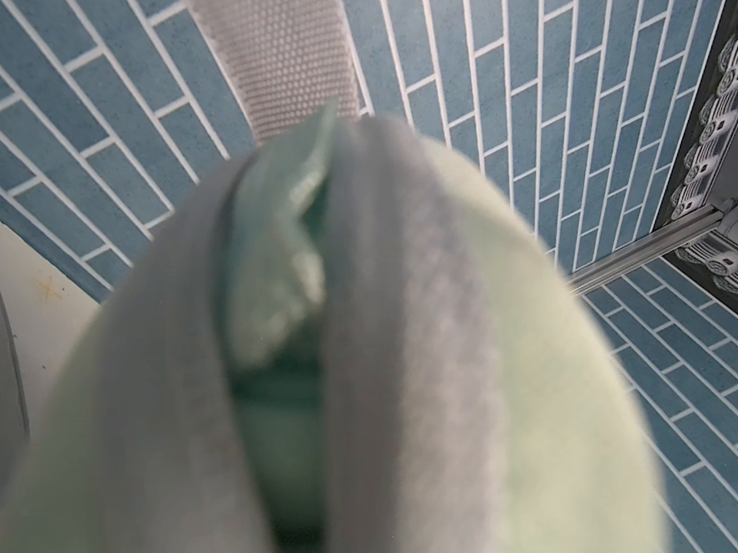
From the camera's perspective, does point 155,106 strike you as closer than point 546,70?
Yes

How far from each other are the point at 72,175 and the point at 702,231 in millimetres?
998

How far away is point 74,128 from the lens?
37.3 centimetres

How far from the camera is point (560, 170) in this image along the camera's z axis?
0.63 m

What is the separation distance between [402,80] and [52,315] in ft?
1.38

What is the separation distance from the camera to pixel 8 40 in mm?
320

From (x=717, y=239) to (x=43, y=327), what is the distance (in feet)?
3.40

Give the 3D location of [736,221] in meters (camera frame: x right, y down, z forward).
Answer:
(0.667, -0.094, 0.792)

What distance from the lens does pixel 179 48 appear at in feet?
1.20

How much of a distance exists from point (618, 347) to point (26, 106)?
857 millimetres

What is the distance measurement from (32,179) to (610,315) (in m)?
0.86

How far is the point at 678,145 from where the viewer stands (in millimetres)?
685

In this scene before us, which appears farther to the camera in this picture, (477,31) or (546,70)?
(546,70)

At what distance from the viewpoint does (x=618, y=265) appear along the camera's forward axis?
808 mm

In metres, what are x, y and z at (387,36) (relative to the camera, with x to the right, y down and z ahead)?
(0.017, -0.225, 0.422)

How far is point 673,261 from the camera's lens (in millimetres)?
802

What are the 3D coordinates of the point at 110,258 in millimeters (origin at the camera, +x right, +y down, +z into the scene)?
(-296, -19, 462)

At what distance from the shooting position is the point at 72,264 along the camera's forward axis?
44.9cm

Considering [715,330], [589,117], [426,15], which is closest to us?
[426,15]

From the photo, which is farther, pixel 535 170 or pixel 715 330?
pixel 715 330

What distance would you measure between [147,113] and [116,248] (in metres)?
0.15

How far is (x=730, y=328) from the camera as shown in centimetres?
70.5

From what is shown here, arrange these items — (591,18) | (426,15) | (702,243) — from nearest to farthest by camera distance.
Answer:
(426,15)
(591,18)
(702,243)
